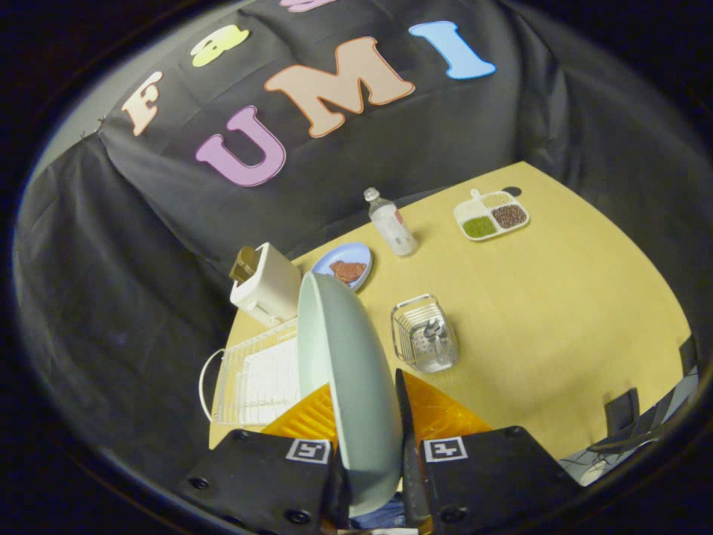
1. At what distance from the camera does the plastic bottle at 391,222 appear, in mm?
499 mm
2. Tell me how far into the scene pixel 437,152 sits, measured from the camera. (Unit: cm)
65.1 cm
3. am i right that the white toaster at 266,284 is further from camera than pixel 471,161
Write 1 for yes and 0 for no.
0
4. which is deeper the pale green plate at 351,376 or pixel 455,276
Pixel 455,276
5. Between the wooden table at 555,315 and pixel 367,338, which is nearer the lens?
Pixel 367,338
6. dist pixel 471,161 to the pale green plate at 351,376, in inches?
31.2 in
